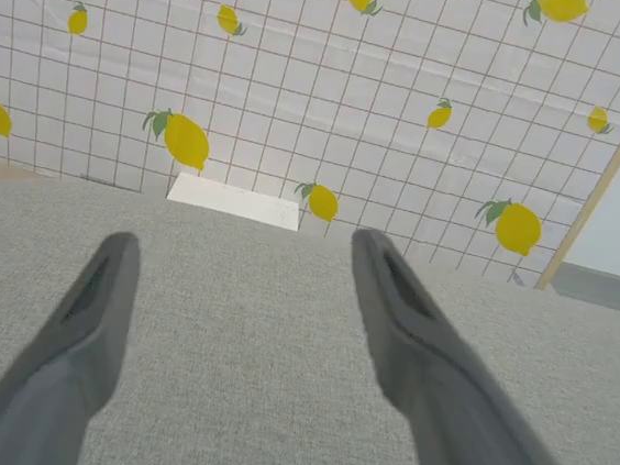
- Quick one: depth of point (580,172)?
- 0.953 m.
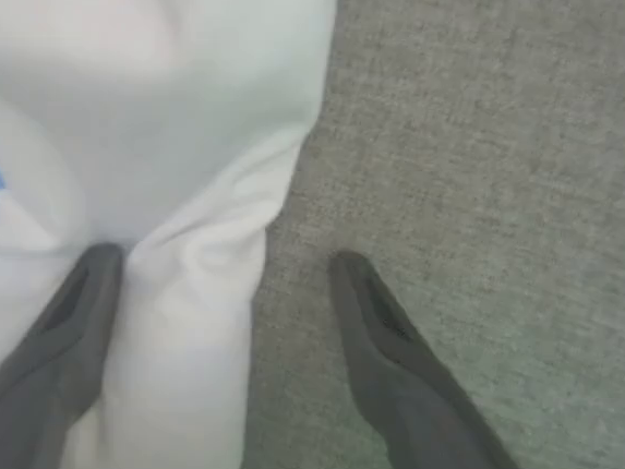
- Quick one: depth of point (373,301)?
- 0.093 m.
